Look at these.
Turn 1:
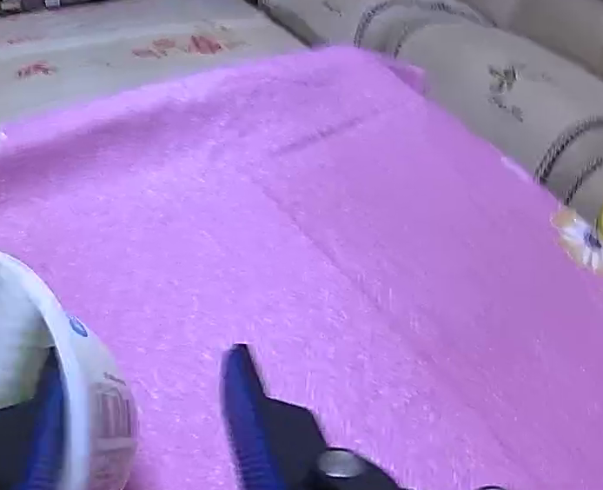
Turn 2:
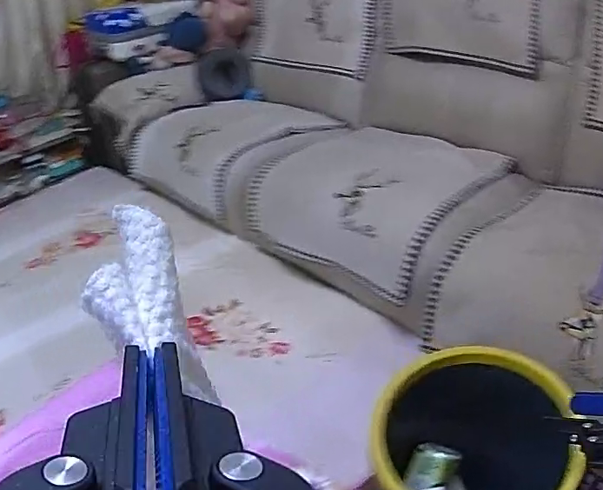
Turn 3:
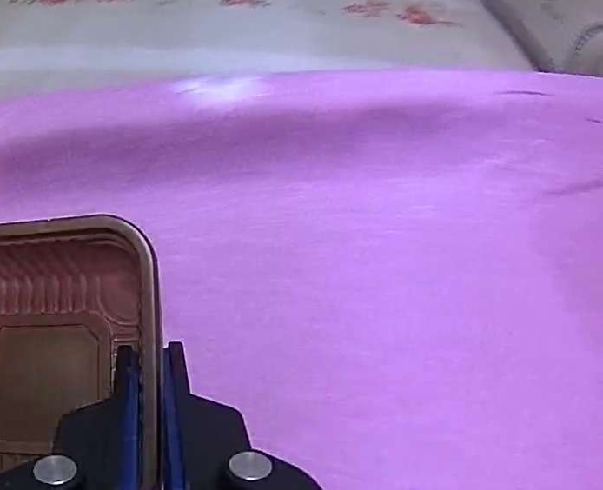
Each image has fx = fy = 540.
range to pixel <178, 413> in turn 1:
7.0 in
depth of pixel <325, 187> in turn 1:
11.3 in
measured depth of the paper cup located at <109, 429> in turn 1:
4.1 in
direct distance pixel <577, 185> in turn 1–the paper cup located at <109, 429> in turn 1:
42.9 in
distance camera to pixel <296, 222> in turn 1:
10.4 in
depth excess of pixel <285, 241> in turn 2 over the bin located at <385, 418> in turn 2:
37.5 in
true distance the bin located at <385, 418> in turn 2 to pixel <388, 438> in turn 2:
1.3 in
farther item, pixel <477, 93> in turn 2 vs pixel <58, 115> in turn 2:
pixel <58, 115> in turn 2
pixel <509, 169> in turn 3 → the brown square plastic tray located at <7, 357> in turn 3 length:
8.8 in
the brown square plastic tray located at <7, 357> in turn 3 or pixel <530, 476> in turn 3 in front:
the brown square plastic tray located at <7, 357> in turn 3
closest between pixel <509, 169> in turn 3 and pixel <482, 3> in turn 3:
pixel <509, 169> in turn 3
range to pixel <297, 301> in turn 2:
56.9 in
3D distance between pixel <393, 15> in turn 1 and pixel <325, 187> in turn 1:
52.3 in
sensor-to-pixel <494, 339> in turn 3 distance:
7.5 in
